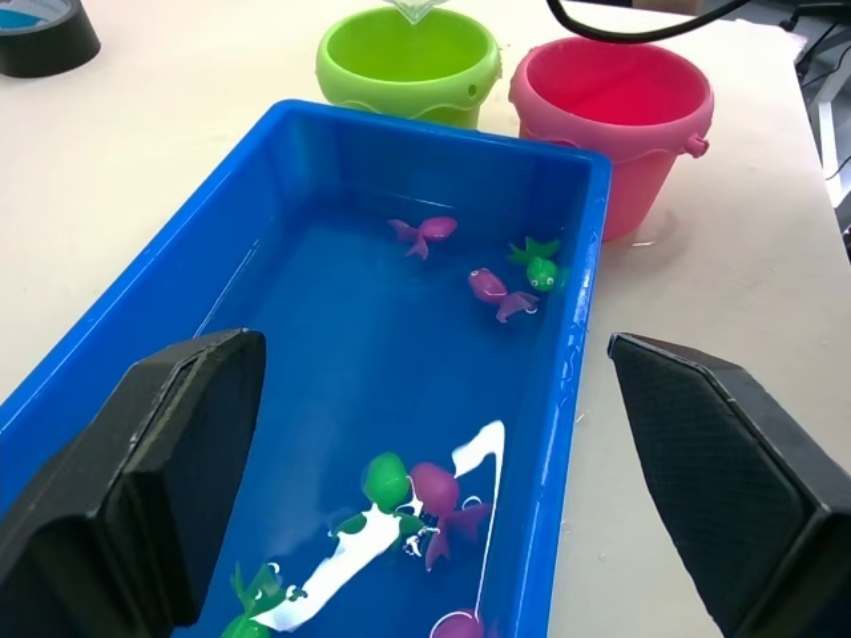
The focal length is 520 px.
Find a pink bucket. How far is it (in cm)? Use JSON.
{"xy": [630, 103], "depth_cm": 33.3}
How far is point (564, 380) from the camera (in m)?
0.188
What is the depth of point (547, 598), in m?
0.146
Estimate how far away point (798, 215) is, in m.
0.355
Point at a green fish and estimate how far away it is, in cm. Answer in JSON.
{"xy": [541, 271], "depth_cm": 27.5}
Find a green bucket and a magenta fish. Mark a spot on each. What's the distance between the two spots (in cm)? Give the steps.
Green bucket: at (435, 47), depth ≈ 35.4 cm
Magenta fish: at (435, 229), depth ≈ 31.1 cm
Offset in the image plane ≈ 13.2 cm
Depth offset = 35.4 - 31.1 = 4.3 cm
Total distance = √(offset in the image plane² + depth offset²) = √(13.2² + 4.3²) = 13.9 cm
